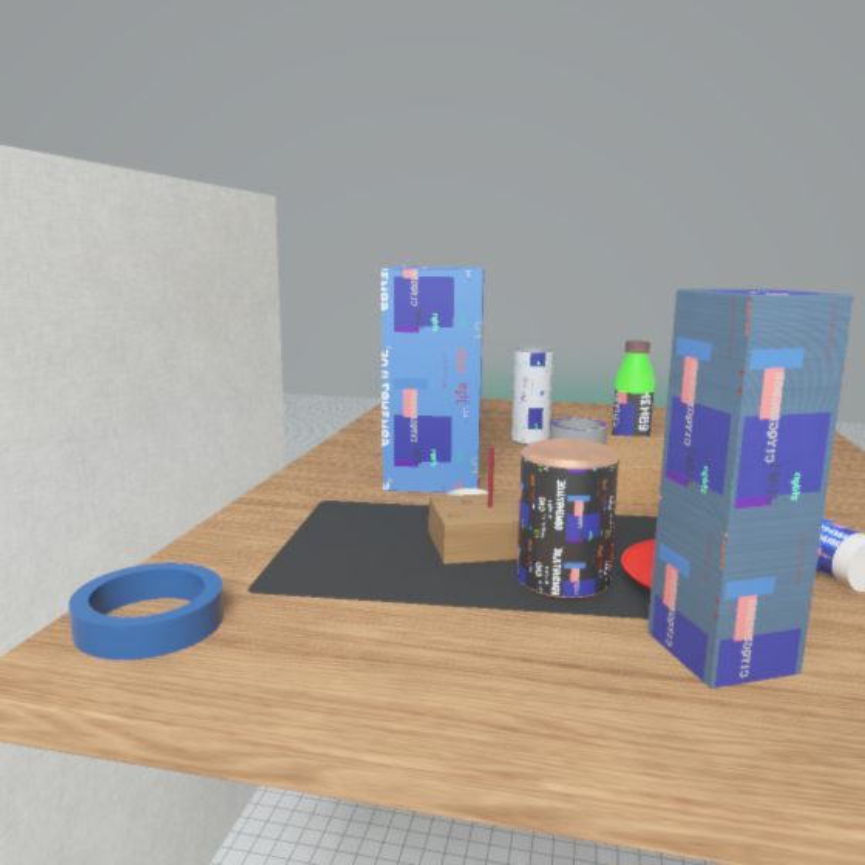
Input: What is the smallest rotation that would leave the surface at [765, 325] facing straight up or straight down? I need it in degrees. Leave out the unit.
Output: 90
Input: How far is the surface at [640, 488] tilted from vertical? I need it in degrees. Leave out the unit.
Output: 0
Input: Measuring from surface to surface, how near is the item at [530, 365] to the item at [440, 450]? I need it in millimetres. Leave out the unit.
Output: 72
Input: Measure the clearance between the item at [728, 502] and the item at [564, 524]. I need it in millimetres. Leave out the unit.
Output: 57
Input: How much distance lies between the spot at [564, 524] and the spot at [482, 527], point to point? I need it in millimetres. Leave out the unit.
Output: 99
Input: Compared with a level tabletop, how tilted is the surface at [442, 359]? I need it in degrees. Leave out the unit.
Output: 90
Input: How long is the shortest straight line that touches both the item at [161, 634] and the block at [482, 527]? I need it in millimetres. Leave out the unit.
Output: 185
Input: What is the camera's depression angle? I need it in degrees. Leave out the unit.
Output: 13
